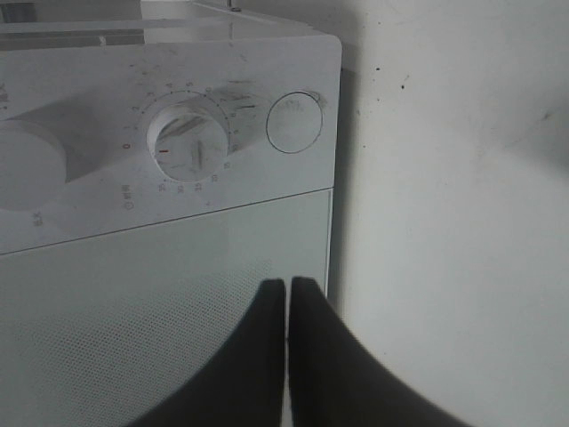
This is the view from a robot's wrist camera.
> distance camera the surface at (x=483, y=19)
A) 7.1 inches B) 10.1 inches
A)
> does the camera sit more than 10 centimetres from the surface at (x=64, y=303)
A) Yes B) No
A)
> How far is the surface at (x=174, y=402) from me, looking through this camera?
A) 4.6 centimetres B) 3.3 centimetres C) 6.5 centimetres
C)
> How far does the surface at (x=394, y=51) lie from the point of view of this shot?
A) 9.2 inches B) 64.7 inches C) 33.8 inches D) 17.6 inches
A)
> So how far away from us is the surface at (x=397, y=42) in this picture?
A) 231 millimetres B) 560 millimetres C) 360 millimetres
A)
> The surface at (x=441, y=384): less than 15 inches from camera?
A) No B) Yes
B)
